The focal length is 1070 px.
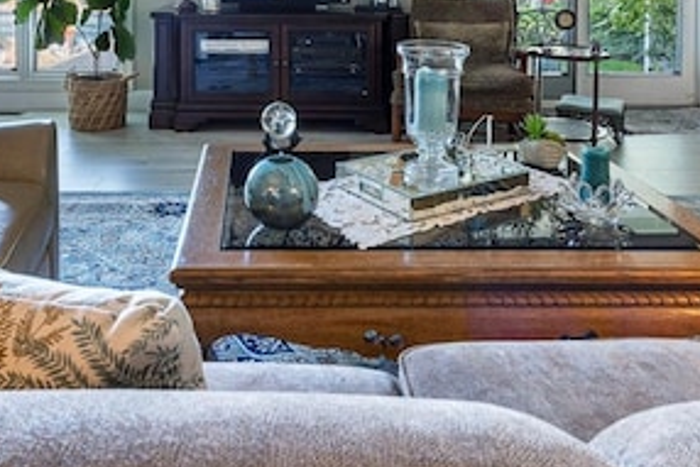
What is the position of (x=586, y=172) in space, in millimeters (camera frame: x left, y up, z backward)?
(-586, 156, -2721)

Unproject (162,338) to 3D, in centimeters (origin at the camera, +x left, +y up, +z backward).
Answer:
(17, -10, -99)

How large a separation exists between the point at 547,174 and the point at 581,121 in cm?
350

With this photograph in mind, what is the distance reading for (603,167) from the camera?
271 centimetres

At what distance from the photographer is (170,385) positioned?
100 cm

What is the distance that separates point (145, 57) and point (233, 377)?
20.5 ft

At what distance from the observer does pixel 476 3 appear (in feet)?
22.3

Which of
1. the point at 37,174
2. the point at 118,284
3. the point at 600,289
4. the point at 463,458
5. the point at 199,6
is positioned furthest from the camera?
the point at 199,6

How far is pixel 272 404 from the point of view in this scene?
2.49 feet

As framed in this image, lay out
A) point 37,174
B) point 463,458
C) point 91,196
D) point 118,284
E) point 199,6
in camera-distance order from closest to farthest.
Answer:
point 463,458 < point 37,174 < point 118,284 < point 91,196 < point 199,6

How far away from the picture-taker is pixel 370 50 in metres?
7.00

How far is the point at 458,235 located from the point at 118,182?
316 centimetres

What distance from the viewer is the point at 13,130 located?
3.00m

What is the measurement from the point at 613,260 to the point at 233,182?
111 cm

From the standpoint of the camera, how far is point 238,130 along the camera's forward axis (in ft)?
23.0

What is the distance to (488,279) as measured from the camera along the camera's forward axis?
2.18 metres

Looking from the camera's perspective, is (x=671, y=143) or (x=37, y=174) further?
(x=671, y=143)

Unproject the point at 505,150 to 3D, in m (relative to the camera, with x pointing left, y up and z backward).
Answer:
(-0.50, 0.27, -3.52)

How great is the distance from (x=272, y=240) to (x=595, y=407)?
942 millimetres

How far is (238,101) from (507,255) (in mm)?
4939

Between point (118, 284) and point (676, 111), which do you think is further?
point (676, 111)

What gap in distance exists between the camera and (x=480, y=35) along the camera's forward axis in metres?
6.76

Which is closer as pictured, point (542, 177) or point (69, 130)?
point (542, 177)
